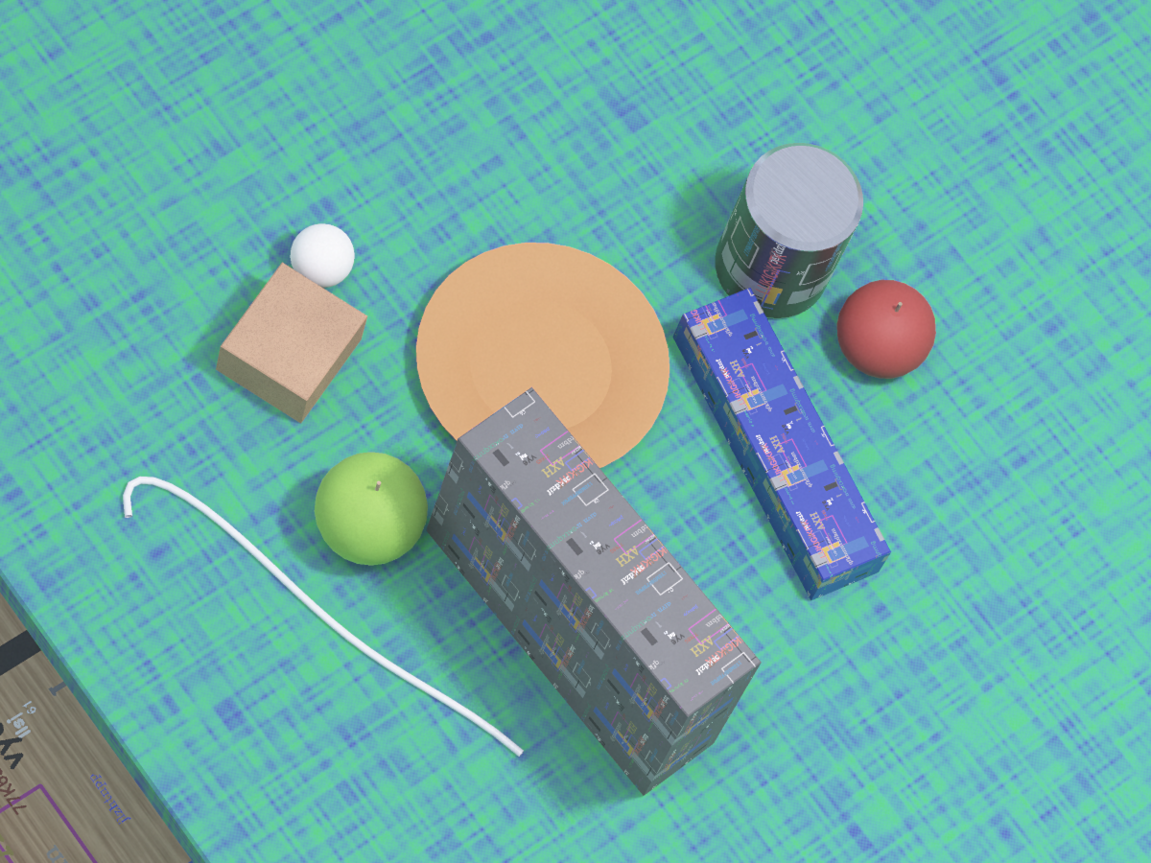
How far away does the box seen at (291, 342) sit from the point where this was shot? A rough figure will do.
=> 9 feet.
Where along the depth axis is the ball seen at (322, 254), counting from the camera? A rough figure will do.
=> 9 feet.
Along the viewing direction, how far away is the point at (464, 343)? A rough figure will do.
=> 9 feet.
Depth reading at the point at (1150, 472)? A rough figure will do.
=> 9 feet.
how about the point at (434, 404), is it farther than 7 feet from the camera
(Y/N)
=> Y.
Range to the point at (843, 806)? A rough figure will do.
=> 8 feet.
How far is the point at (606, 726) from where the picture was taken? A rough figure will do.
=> 8 feet.
